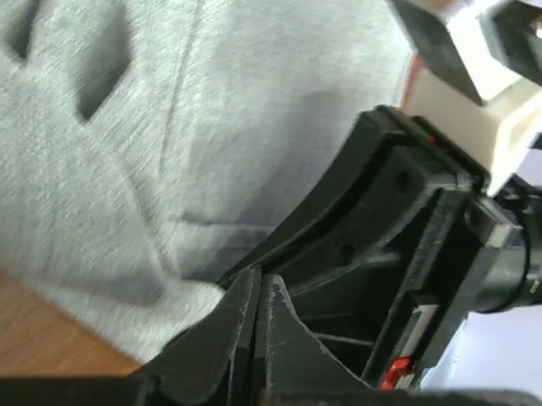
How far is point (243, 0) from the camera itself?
19.1cm

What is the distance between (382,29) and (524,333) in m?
0.583

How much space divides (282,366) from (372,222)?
96mm

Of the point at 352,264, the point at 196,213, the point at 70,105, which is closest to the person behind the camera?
the point at 70,105

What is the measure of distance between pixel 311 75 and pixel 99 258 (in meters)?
0.138

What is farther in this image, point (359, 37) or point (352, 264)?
point (359, 37)

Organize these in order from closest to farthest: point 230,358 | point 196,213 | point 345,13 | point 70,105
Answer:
point 230,358 → point 70,105 → point 196,213 → point 345,13

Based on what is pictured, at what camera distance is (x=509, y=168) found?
0.545 ft

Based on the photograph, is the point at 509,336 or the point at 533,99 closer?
the point at 533,99

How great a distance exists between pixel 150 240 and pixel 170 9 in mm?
80

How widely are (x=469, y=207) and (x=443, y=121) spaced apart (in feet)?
0.125

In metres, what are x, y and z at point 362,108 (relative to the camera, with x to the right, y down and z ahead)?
(0.055, -0.056, 0.294)

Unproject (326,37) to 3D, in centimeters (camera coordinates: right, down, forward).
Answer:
(2.8, -8.2, 24.2)

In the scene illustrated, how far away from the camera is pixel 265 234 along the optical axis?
0.247m

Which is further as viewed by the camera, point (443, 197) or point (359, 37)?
point (359, 37)

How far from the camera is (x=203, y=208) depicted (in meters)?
0.208

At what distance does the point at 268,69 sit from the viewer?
0.704ft

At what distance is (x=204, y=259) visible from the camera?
217 millimetres

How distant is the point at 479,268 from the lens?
166 millimetres

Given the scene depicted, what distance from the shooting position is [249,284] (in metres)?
0.131

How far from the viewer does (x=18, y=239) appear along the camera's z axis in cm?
13.3

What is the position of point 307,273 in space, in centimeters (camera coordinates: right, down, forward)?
(1.3, 2.5, 17.9)

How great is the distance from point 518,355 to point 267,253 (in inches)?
26.07
